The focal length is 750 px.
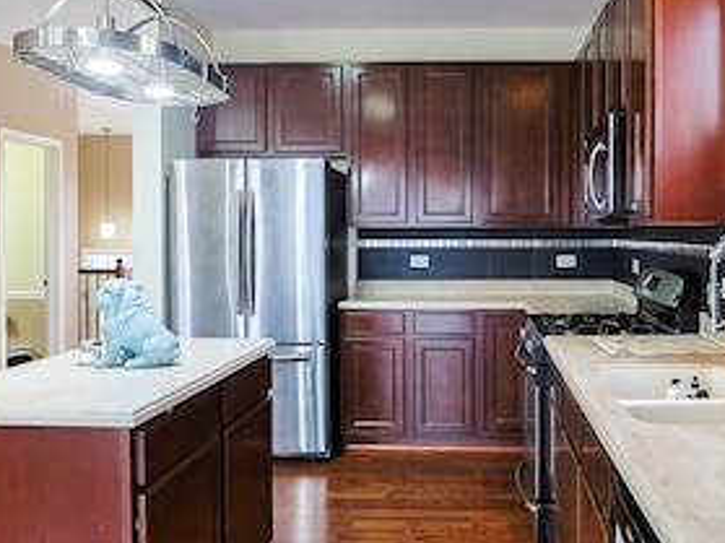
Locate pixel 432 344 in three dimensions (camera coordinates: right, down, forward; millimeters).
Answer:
(448, 436, 4557)

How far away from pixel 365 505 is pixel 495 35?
3.02m

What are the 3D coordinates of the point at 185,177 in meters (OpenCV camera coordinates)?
(-0.98, -0.54, 4.46)

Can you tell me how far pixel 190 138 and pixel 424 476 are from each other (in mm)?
2531

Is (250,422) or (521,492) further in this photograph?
(521,492)

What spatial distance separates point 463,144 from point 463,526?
7.80ft

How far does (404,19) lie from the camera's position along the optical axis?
4592 mm

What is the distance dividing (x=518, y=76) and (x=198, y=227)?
7.07 ft

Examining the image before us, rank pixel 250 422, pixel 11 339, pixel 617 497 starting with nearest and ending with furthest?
pixel 617 497 < pixel 250 422 < pixel 11 339

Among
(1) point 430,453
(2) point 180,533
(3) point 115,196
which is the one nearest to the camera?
(2) point 180,533

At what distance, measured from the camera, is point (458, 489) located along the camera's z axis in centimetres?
385

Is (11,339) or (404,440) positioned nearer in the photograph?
(404,440)

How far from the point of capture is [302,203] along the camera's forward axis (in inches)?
172

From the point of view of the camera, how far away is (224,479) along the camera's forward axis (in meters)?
2.50

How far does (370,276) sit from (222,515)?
286cm

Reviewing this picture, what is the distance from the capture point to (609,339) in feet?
8.54

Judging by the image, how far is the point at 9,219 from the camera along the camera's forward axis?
803 cm

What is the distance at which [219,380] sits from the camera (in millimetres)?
2412

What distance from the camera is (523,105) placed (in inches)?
183

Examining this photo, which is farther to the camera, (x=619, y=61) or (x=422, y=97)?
(x=422, y=97)

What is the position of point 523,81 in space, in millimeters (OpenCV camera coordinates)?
(1039, -1210, 4645)

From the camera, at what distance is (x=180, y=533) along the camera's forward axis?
2153mm

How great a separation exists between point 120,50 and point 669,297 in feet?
7.13
